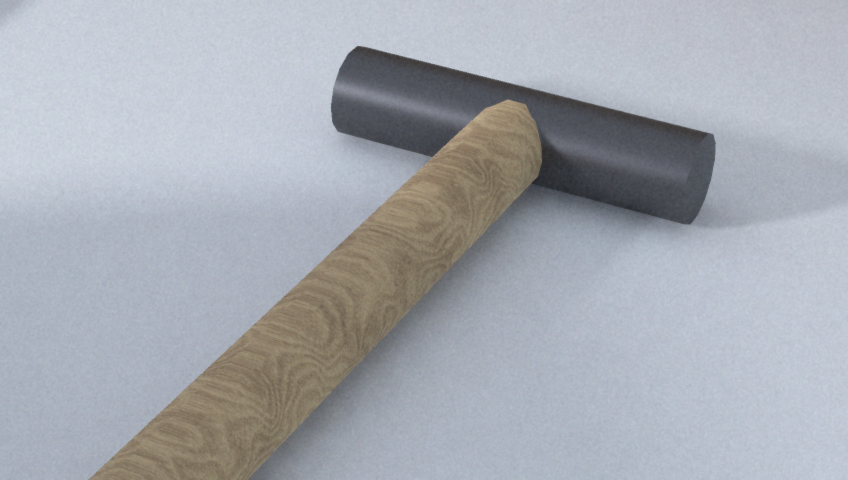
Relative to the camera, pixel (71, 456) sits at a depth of 51.6 cm.
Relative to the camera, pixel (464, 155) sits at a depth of 60.3 cm.
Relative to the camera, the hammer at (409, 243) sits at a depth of 56.4 cm.
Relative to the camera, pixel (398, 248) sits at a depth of 56.0 cm.
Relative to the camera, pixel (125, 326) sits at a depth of 56.6 cm.
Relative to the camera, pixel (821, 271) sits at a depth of 60.9 cm.
